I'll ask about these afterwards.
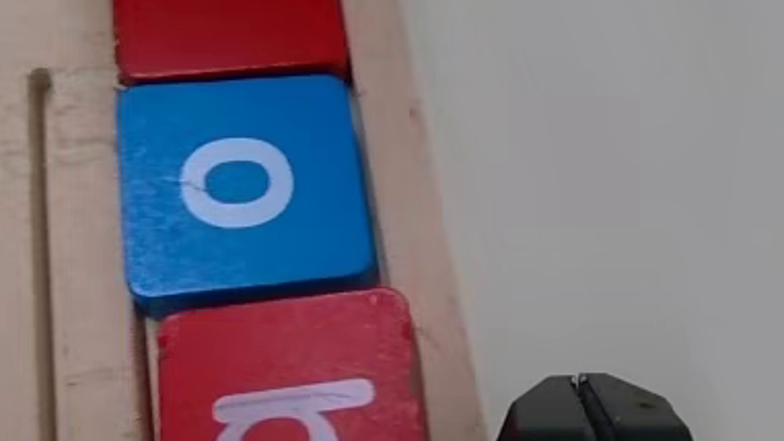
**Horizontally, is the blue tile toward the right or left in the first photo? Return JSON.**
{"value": "left"}

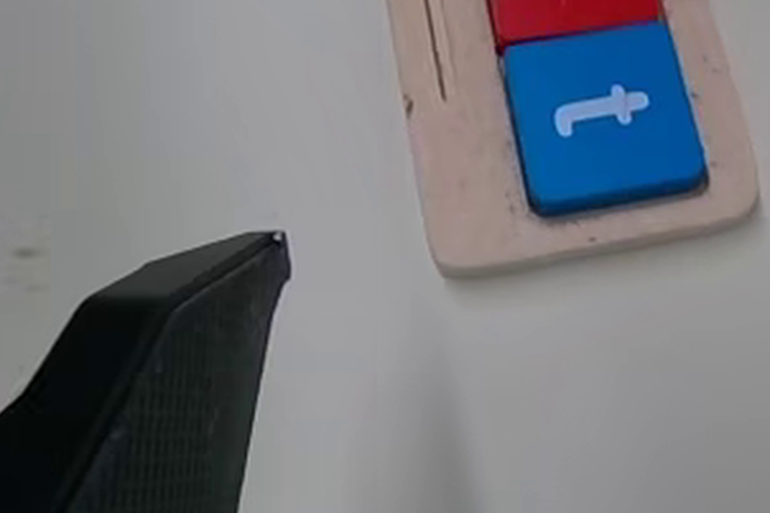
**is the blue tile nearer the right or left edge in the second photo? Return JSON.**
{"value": "right"}

